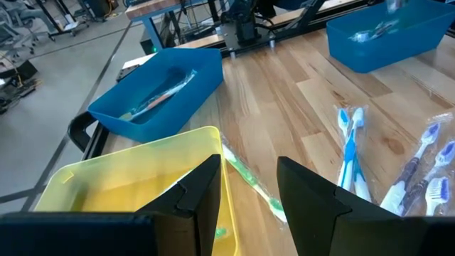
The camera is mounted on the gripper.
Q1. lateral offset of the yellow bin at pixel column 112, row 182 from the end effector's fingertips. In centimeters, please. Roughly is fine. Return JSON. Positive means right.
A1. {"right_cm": -20}

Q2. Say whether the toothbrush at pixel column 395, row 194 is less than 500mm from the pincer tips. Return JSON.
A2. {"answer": true}

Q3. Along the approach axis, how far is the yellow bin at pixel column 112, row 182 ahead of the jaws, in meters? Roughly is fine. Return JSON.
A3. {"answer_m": 0.22}

